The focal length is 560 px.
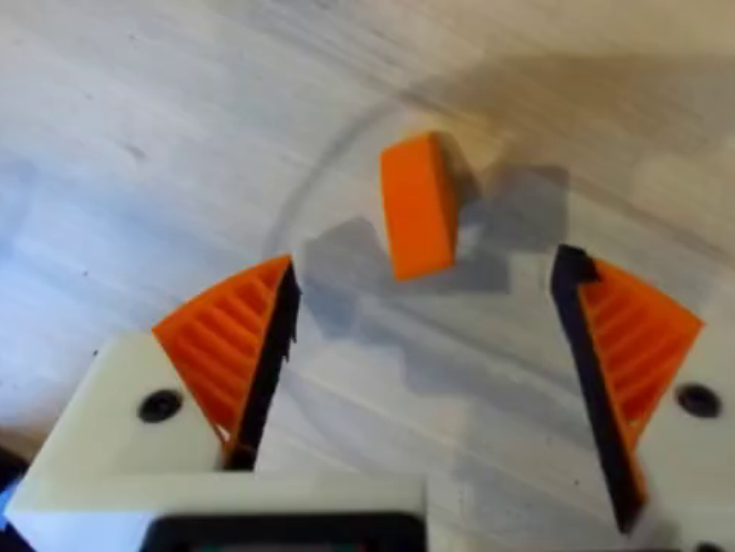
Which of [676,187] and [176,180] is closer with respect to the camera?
[676,187]

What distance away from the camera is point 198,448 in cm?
11.4

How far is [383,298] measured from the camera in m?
0.284

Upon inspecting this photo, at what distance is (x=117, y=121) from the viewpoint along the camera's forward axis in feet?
0.925

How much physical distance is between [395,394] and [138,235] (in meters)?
0.156

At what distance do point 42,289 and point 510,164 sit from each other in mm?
252

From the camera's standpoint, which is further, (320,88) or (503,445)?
(503,445)

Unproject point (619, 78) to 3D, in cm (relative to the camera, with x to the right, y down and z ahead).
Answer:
(11.2, -8.8, 23.9)

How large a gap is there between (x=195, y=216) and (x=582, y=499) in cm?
25.2

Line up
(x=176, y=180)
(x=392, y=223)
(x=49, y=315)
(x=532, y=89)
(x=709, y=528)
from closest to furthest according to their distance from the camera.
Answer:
(x=709, y=528) → (x=392, y=223) → (x=532, y=89) → (x=176, y=180) → (x=49, y=315)

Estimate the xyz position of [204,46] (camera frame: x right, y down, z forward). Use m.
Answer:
(-0.075, -0.107, 0.266)

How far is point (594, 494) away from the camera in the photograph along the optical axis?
294mm

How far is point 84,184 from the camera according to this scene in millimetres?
293

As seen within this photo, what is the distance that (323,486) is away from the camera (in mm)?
100

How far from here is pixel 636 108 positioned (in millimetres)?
241

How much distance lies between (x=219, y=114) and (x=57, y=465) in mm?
196

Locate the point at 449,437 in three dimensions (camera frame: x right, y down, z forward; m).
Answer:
(0.044, 0.087, 0.299)

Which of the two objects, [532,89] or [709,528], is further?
[532,89]

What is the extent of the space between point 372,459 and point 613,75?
22.8cm

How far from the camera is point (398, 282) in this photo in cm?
28.3

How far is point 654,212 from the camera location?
25.1 cm

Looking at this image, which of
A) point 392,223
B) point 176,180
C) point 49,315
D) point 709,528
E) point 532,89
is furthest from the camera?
point 49,315
